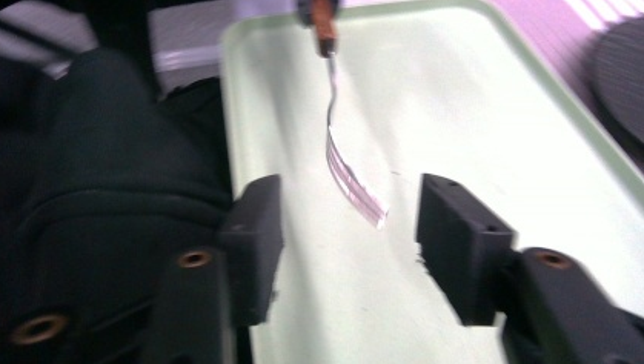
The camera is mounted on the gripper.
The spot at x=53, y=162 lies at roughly 184 millimetres from the camera.
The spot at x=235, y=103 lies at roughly 263 millimetres from the camera.
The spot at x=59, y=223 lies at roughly 166 millimetres from the camera.
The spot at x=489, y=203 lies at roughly 223 millimetres from the camera.
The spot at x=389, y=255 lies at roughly 203 millimetres from the camera.
